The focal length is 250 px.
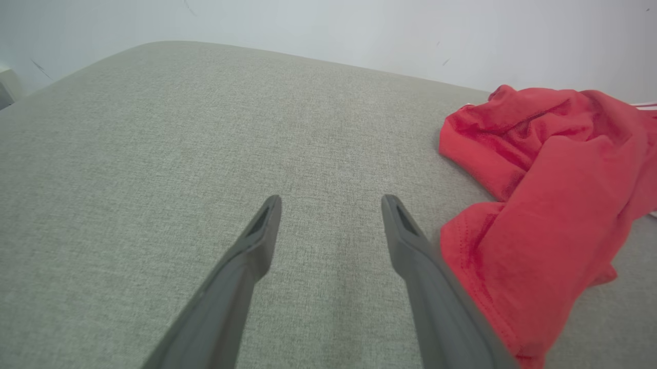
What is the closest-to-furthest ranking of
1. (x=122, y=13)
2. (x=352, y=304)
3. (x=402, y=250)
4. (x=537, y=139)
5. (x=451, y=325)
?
1. (x=451, y=325)
2. (x=402, y=250)
3. (x=352, y=304)
4. (x=537, y=139)
5. (x=122, y=13)

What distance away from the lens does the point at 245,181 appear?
18.7 centimetres

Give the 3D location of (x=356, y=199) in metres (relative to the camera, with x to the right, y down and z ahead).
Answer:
(0.021, 0.002, 0.192)

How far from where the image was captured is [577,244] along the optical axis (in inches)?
5.72

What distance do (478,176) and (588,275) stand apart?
4.01 inches

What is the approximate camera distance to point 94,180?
17.1 cm

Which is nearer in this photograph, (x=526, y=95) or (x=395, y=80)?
(x=526, y=95)

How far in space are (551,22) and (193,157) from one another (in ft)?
2.450

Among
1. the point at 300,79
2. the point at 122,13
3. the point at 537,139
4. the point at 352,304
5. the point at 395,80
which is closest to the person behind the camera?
the point at 352,304

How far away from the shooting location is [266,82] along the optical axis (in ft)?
0.957

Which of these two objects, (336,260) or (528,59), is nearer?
(336,260)

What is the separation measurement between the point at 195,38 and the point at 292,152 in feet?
1.798

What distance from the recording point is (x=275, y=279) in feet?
0.490

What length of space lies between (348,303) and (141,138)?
211mm

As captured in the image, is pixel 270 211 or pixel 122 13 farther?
pixel 122 13

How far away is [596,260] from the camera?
148 mm

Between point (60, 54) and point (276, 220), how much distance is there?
890 millimetres

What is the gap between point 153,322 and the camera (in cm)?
12.9

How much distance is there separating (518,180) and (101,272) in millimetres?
300

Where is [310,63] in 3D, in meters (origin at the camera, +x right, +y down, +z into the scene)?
(-0.028, -0.201, 0.370)

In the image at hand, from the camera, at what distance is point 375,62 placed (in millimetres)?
575

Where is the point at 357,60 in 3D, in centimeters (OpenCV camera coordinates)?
(6.6, -31.8, 57.4)

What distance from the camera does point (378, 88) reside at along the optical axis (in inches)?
13.02
